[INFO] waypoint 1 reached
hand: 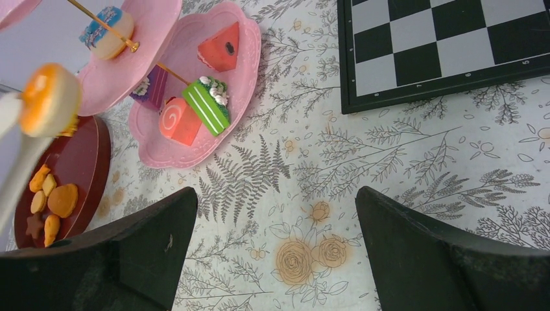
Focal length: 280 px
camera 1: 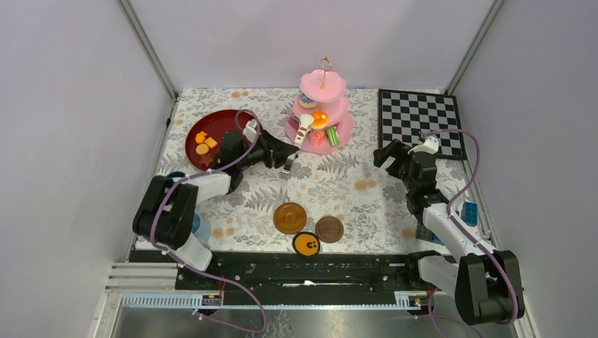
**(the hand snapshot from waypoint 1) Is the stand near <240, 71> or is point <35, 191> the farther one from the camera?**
Point <35, 191>.

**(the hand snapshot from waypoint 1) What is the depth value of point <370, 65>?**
26.7 cm.

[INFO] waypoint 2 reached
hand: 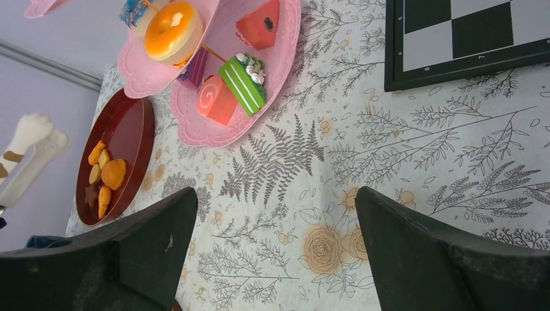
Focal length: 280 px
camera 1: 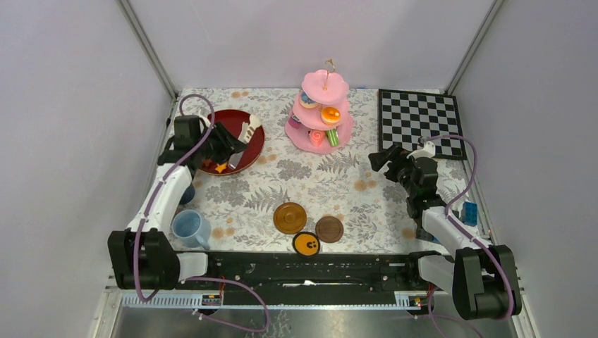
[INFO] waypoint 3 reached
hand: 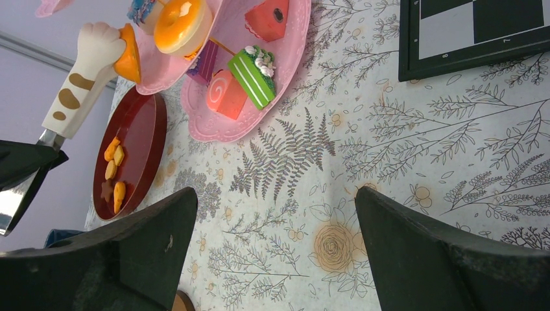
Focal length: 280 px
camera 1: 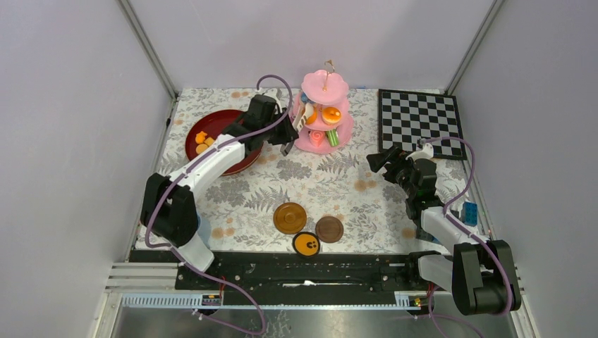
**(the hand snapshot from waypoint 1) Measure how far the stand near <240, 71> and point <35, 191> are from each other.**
53.9 cm.

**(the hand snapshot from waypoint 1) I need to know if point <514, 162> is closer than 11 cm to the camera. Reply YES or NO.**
NO.

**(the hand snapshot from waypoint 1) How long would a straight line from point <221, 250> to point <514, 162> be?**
28.8 cm.

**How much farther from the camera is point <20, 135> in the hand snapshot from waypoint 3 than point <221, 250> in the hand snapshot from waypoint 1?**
36.5 cm.

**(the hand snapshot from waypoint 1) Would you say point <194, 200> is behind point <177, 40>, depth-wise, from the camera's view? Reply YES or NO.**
NO.

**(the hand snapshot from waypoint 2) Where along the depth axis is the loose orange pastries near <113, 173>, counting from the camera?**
54.9 cm.

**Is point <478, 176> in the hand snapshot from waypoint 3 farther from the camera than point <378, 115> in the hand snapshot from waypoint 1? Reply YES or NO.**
NO.

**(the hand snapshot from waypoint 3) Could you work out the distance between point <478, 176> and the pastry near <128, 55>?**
33.3 cm.

